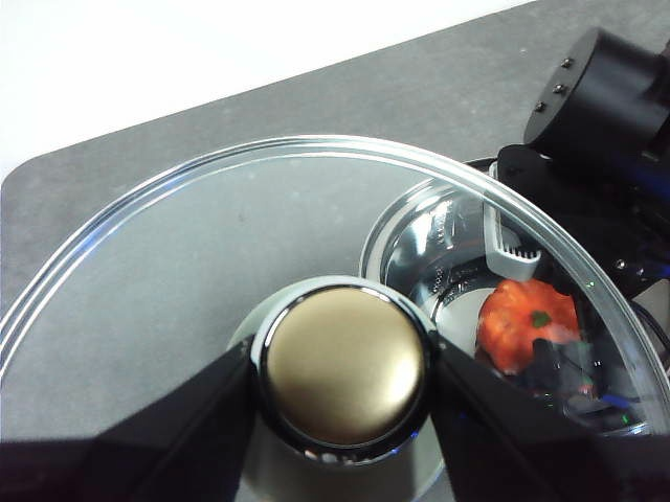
The distance between the lens and the surface at column 154, row 357 is 0.501 m.
In camera coordinates, the surface at column 386, row 82 has a depth of 0.758 m.
The real-world distance between the surface at column 154, row 357 and the surface at column 386, row 82 is approximately 0.532 m.
